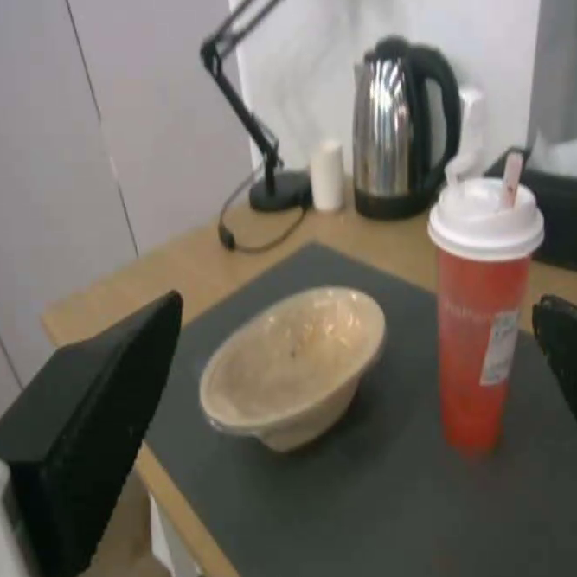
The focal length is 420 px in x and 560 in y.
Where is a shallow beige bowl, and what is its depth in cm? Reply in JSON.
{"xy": [278, 381], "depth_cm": 48.6}
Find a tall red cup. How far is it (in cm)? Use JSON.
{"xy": [486, 239], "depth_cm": 31.5}
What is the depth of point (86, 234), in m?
1.189
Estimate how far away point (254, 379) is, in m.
0.470
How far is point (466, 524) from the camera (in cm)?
36.7
